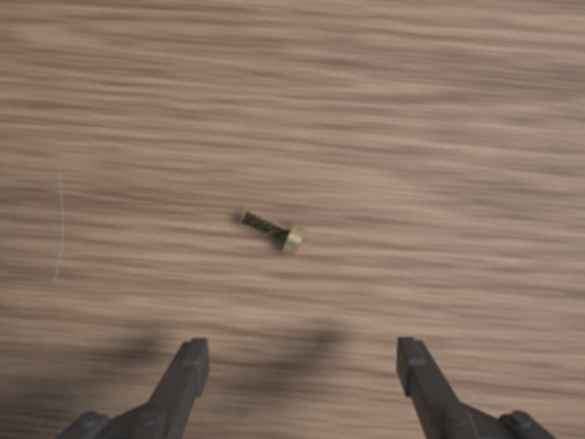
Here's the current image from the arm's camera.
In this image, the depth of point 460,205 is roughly one hundred ninety-two millimetres.
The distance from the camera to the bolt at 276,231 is one hundred eighty-five millimetres.
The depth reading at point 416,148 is one hundred ninety-two millimetres.
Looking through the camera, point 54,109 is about one hundred ninety-two millimetres away.
